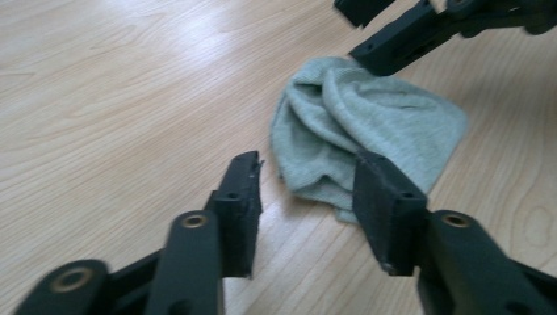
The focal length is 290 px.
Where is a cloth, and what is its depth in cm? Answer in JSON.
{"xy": [348, 110], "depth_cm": 13.2}
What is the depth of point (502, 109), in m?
0.184
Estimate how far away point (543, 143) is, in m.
0.171
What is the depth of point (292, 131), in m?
0.146
